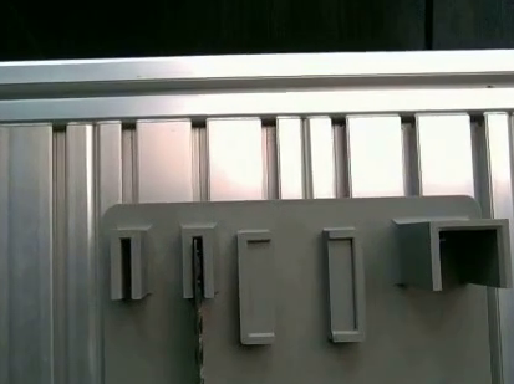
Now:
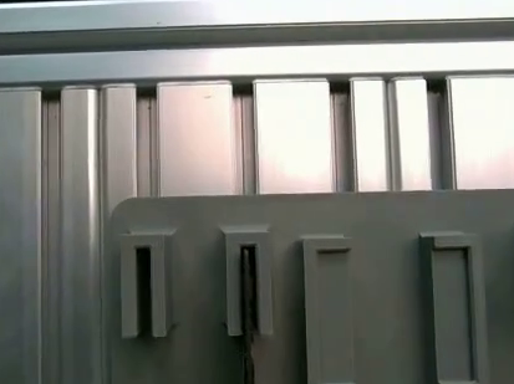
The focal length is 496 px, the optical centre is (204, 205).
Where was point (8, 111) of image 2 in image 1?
[27, 140]
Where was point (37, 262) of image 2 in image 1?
[50, 250]
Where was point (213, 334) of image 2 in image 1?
[174, 298]
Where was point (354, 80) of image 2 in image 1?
[279, 118]
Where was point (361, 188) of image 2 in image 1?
[283, 196]
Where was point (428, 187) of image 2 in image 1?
[332, 195]
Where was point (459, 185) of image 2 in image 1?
[354, 194]
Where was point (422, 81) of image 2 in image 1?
[328, 119]
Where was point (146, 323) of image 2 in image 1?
[127, 291]
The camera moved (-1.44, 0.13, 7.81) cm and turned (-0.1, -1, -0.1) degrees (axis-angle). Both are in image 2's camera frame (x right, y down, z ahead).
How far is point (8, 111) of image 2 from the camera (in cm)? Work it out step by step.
In image 1: (27, 140)
Lens distortion: small
With the camera's turn undone = (27, 140) rotated by (0.1, 1, 0.1) degrees = (37, 139)
Disparity in x = 37 − 8 = 29 px
Pixels from centre = 37 − 204 = -167 px
Depth = (focal length × move right − pixels from centre × move ahead) / disparity = (496 × (-1.44) − (-167) × 7.81) / 29 = (-714.24 − (-1304.27)) / 29 = 590.03 / 29 = 20.3 cm
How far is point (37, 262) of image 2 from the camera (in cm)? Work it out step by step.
In image 1: (50, 250)
Lens distortion: small
With the camera's turn undone = (50, 250) rotated by (0.1, 1, 0.1) degrees = (59, 249)
Disparity in x = 59 − 37 = 22 px
Pixels from centre = 59 − 204 = -145 px
Depth = (focal length × move right − pixels from centre × move ahead) / disparity = (496 × (-1.44) − (-145) × 7.81) / 22 = (-714.24 − (-1132.45)) / 22 = 418.21 / 22 = 19.0 cm
